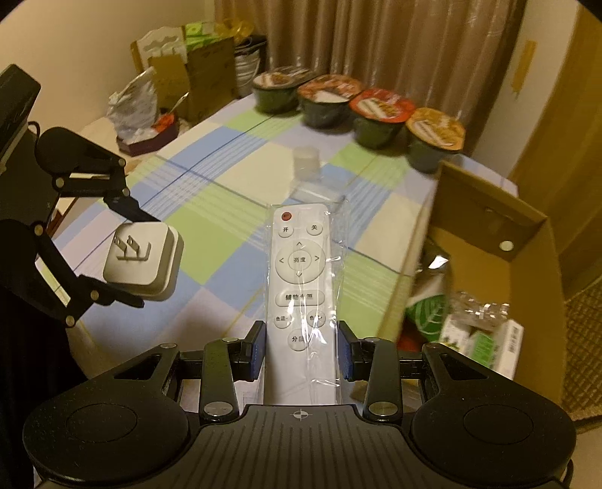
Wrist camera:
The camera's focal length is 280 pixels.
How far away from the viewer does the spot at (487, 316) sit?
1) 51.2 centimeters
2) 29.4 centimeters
2)
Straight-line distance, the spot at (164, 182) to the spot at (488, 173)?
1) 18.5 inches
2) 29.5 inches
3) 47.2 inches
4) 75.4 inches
2)
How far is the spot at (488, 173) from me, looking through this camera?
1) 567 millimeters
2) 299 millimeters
1)
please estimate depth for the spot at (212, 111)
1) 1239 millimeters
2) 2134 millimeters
1)
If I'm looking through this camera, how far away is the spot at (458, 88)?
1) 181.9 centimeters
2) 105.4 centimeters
2)
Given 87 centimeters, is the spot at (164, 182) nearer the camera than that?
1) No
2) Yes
2)
